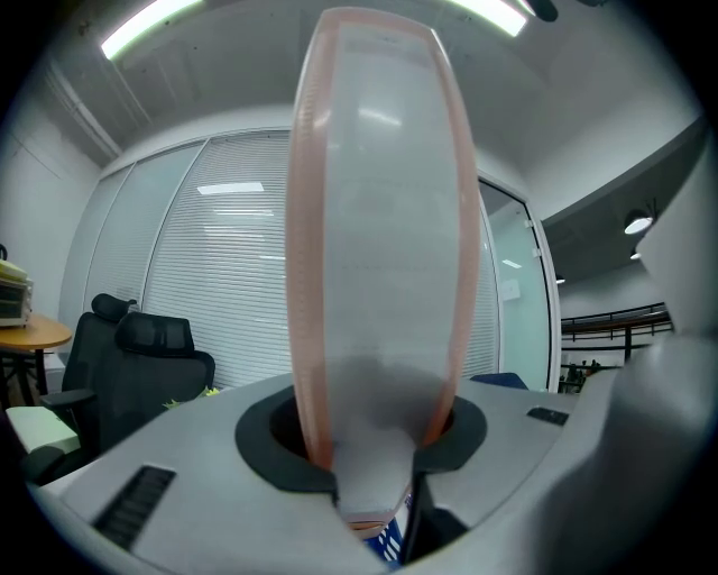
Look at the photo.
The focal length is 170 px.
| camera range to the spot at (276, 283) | 72 centimeters |
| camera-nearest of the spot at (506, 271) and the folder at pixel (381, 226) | the folder at pixel (381, 226) |
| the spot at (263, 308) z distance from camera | 69 centimeters |
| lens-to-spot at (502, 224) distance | 134 centimeters |
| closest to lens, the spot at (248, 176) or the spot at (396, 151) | the spot at (396, 151) |
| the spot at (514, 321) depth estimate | 122 centimeters |
